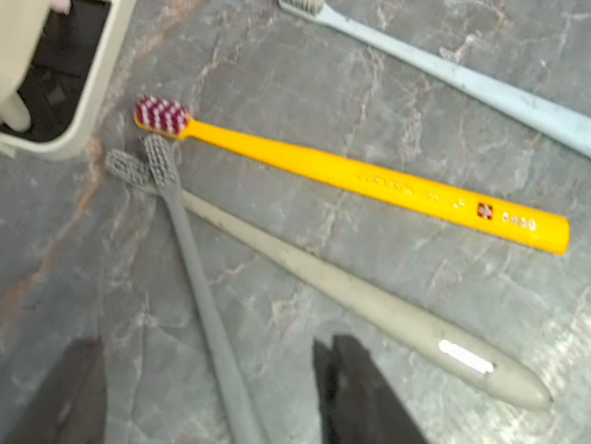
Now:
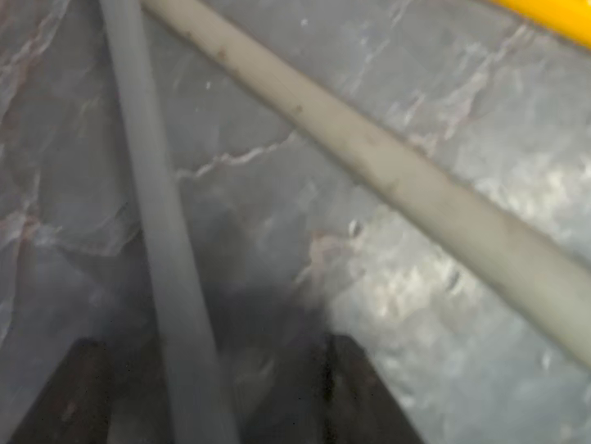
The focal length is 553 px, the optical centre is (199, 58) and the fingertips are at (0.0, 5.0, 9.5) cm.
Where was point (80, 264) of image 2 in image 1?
[170, 332]
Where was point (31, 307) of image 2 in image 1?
[151, 357]
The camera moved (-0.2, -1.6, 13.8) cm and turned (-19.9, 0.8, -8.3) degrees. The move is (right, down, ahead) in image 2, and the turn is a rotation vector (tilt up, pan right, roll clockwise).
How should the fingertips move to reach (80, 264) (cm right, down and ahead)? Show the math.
Same point in image 1: (170, 332)
Lens distortion: small, but non-square pixels can throw off triangulation
Depth ≈ 9.8 cm
Right of the camera ≈ -2.1 cm
Down from the camera ≈ 3.4 cm
From the fingertips = (right, down, depth) - fingertips = (-2.1, 3.4, 9.8) - (0.0, 5.0, 9.5) = (-2.1, -1.6, 0.3) cm
Would the fingertips close on that exact spot? maybe
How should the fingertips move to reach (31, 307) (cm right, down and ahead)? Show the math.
Same point in image 1: (151, 357)
Lens distortion: small, but non-square pixels can throw off triangulation
Depth ≈ 9.8 cm
Right of the camera ≈ -3.0 cm
Down from the camera ≈ 4.2 cm
From the fingertips = (right, down, depth) - fingertips = (-3.0, 4.2, 9.8) - (0.0, 5.0, 9.5) = (-3.0, -0.8, 0.3) cm
Would the fingertips close on that exact spot? maybe
